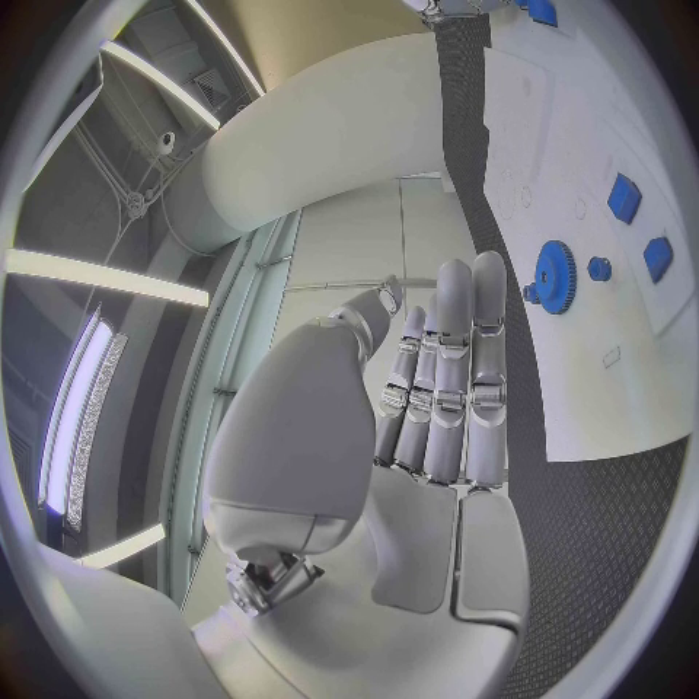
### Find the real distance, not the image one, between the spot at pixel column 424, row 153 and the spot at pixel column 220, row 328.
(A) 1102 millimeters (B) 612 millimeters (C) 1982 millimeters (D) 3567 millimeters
C

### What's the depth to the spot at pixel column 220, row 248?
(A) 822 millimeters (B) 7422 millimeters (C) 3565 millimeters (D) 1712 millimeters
D

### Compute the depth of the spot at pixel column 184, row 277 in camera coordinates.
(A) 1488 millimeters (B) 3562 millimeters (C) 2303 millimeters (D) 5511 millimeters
A

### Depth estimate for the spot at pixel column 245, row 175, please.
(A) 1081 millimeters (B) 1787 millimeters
A

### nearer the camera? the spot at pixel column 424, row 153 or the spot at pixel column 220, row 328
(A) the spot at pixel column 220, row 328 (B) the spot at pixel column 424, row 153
B

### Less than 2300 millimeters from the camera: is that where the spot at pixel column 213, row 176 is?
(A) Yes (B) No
A

